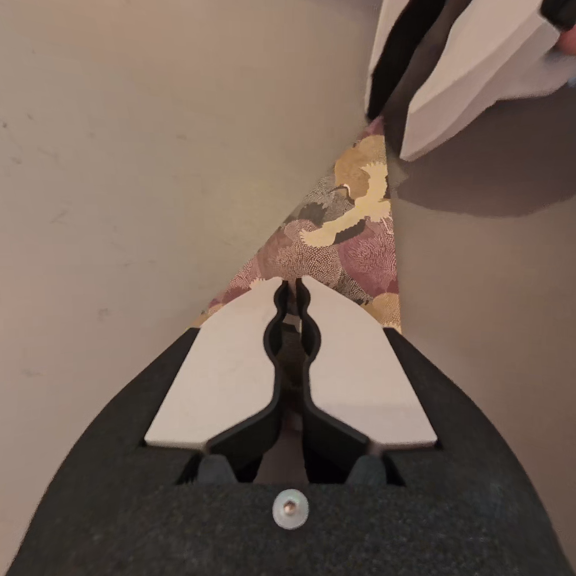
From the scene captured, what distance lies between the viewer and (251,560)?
0.136 ft

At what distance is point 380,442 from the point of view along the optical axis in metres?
0.060

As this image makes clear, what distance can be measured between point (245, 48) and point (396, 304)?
0.159 metres

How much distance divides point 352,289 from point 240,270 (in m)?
0.057

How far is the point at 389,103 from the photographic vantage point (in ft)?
0.518

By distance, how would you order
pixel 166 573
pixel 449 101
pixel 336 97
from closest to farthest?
pixel 166 573 < pixel 449 101 < pixel 336 97

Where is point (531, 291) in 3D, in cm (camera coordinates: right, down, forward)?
(11.6, 0.2, 13.8)

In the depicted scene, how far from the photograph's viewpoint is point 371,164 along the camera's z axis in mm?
153

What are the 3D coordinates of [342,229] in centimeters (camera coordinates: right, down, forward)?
(2.8, -2.8, 15.0)

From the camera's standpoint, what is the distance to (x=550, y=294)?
137 mm

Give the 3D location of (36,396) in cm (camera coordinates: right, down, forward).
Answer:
(-12.4, 5.4, 14.8)

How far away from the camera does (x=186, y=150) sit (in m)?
0.163

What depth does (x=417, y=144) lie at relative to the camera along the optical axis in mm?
122

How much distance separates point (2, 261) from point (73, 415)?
89mm

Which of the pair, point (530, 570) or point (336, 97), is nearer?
point (530, 570)

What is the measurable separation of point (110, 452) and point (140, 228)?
4.87 inches

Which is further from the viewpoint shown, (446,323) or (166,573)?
(446,323)

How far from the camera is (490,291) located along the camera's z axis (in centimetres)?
13.9

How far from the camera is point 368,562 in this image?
4.1 cm

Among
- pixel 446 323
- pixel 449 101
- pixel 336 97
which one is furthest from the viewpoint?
pixel 336 97

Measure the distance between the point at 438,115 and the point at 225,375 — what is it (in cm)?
11.6

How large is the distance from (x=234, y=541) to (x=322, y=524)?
14 millimetres

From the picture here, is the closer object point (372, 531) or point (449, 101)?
point (372, 531)
